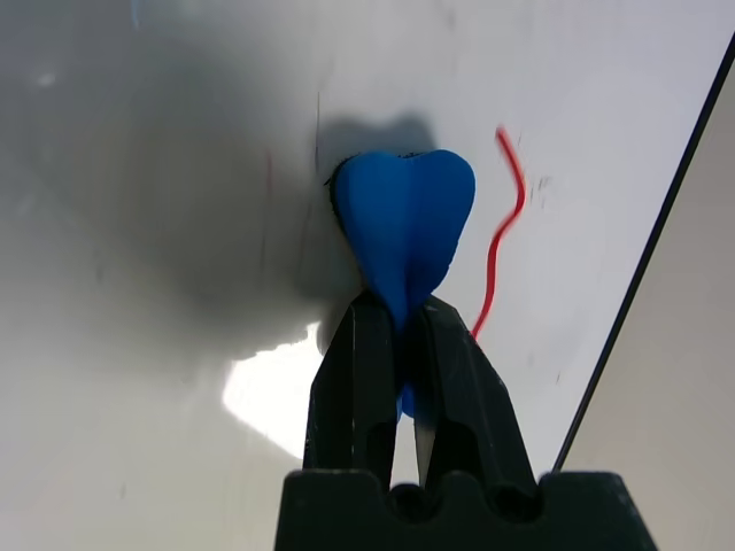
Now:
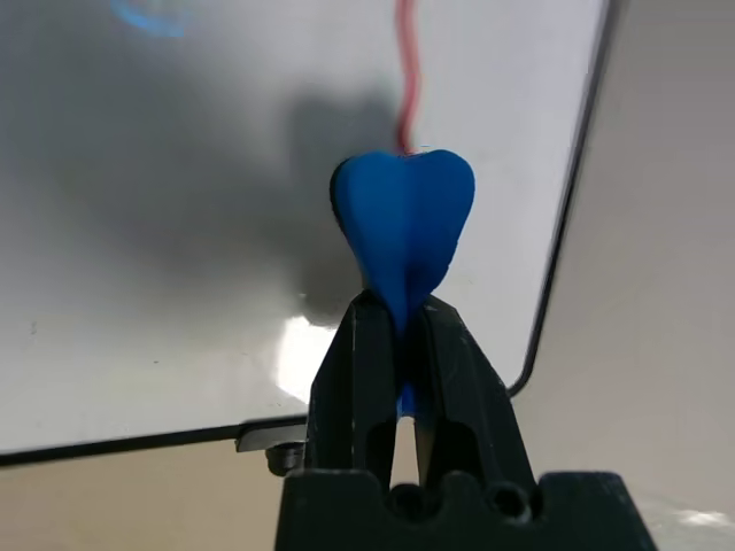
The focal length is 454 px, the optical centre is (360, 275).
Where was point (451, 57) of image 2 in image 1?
[525, 275]
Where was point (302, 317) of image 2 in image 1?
hidden
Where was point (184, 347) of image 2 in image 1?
[248, 510]
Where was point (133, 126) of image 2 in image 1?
[250, 327]
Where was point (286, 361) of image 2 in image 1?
hidden
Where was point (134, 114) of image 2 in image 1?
[254, 317]
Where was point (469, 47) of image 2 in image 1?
[540, 267]
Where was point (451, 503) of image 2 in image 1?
on the gripper
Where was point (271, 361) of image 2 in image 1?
hidden
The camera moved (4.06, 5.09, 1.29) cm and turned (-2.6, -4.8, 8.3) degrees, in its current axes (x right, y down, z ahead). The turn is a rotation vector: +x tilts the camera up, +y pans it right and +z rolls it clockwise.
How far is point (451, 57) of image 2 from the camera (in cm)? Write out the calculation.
Match in image 1: (525, 275)
Lens distortion: small
Corrected for the turn = (525, 275) rotated by (2.6, 4.8, -8.3) degrees = (566, 227)
Shift in y = 227 - 57 = 170 px
Pixels from centre = 227 - 275 = -48 px
Depth = (focal length * move down - pixels from centre * move ahead) / shift = (454 * 5.09 - (-48) * 1.29) / 170 = (2310.86 - (-61.92)) / 170 = 2372.78 / 170 = 14.0 cm
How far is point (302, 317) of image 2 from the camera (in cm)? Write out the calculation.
Match in image 1: hidden, so can't triangulate
Depth ~ 14.7 cm
